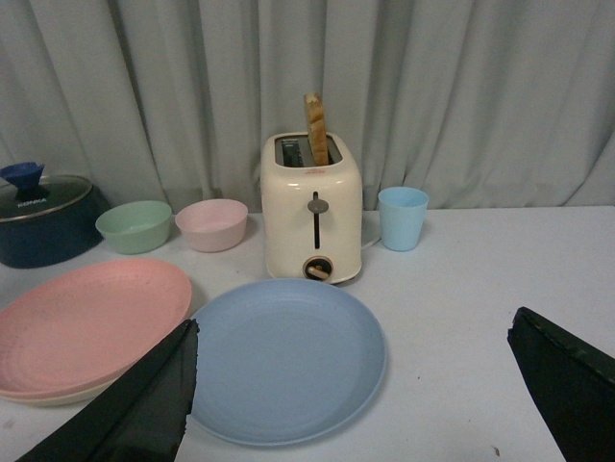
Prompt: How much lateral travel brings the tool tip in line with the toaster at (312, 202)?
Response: Estimate: 0.004 m left.

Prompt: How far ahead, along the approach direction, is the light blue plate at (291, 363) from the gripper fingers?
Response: Roughly 0.211 m ahead of the tips.

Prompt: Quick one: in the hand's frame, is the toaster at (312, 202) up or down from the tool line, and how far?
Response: Shift 0.121 m down.

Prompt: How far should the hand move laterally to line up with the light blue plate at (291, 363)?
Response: That's 0.026 m left.

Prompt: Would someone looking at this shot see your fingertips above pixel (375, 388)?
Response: Yes.

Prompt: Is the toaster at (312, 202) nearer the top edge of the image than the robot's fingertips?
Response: Yes.

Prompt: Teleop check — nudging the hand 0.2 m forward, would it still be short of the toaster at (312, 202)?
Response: Yes

